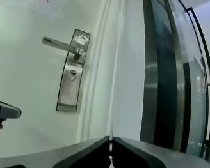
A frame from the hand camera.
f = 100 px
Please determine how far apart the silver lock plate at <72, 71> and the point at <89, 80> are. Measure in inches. 2.7 inches
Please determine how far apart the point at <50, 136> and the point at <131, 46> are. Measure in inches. 20.7 inches
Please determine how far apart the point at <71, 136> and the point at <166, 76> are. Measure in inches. 20.5 inches
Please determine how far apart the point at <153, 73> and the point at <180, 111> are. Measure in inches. 8.6 inches
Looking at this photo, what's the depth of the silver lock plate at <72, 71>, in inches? 13.6 inches
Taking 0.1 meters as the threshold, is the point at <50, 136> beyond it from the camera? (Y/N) Y
